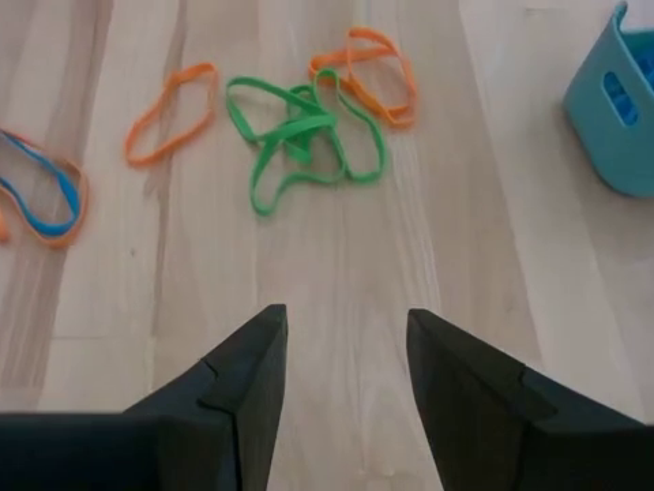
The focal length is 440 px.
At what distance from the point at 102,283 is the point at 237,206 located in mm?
76

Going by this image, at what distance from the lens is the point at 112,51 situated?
263 mm

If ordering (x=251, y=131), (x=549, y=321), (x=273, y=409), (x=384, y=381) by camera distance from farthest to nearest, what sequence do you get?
(x=251, y=131), (x=549, y=321), (x=384, y=381), (x=273, y=409)

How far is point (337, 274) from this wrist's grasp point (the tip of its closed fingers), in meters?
0.115

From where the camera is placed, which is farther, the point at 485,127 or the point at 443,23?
the point at 443,23

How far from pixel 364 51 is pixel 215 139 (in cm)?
11.3

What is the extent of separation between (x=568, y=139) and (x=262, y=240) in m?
0.201

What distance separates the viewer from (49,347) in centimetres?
19.3

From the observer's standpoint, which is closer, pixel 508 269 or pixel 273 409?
pixel 273 409

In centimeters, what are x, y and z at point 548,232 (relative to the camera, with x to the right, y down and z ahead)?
(12.3, -0.7, 25.1)

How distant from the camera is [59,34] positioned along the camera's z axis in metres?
0.263

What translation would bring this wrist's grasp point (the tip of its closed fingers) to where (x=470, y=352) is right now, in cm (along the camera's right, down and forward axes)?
(2.0, 0.0, -2.8)

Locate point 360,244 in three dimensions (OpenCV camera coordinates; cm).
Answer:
(1.7, 0.0, 23.3)

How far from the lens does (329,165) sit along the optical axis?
0.250m

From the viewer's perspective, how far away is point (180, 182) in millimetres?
234

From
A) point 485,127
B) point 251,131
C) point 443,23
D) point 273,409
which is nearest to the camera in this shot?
point 273,409

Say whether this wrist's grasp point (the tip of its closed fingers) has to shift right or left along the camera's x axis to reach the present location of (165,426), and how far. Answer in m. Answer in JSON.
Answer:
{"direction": "left", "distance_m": 0.019}

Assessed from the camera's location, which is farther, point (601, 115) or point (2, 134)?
point (601, 115)

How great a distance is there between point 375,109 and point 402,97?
0.023 m

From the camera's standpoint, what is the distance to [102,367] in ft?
0.633

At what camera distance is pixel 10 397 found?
18.3cm

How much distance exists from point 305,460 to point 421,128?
193 millimetres

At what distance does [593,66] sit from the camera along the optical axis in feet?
0.829

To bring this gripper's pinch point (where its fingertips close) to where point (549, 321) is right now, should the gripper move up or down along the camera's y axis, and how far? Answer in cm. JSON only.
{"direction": "down", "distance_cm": 2.0}

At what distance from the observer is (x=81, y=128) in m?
0.239

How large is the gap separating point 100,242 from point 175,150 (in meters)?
0.064

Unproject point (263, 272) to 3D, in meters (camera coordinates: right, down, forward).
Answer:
(-0.032, 0.013, 0.220)
